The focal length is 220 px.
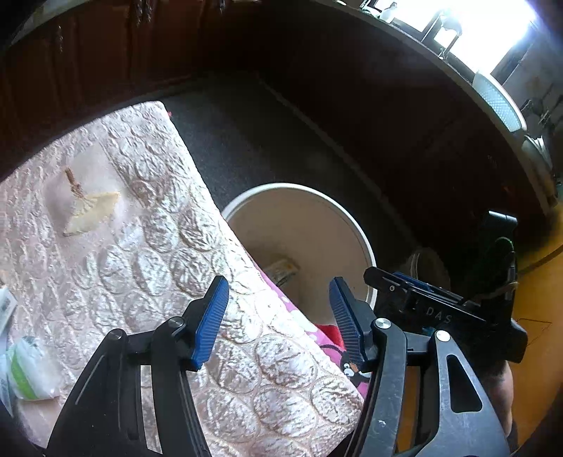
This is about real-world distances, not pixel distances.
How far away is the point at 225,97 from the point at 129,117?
1175 millimetres

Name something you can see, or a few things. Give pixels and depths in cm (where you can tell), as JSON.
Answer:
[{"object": "carton", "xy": [283, 268], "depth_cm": 48.5}, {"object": "white-and-green packet", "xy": [29, 369]}, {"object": "bin", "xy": [316, 197], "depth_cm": 36.5}, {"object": "quilted pink cloth", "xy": [140, 246], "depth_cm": 15.6}]

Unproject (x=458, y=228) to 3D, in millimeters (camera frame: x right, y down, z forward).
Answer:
(890, -9, 802)

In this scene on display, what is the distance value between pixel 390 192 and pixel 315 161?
1.430 ft

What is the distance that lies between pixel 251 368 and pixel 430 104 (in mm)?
1034

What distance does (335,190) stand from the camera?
3.422 ft

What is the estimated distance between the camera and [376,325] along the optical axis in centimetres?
7.2

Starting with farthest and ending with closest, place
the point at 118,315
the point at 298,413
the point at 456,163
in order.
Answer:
the point at 456,163
the point at 118,315
the point at 298,413

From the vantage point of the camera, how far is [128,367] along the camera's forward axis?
53mm

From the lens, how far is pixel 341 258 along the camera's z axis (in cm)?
40.7

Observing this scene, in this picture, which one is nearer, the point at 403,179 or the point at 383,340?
the point at 383,340

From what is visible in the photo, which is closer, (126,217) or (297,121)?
(126,217)

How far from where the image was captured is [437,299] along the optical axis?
0.406 feet

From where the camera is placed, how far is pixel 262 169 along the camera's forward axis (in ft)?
3.20

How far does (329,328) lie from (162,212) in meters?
0.18

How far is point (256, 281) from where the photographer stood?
16.4 centimetres

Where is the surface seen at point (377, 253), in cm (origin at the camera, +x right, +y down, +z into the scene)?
(47.1, 11.2, 95.7)

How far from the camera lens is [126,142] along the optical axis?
0.20 metres
